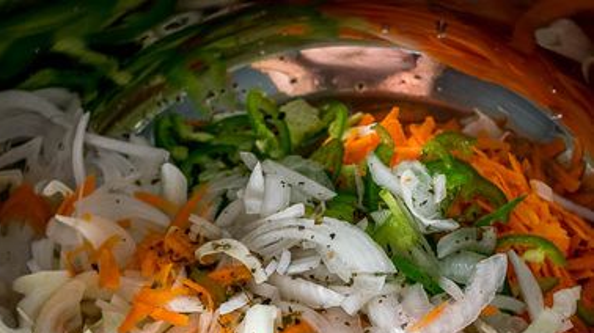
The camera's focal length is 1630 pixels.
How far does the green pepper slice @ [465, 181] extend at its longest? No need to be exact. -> 4 cm
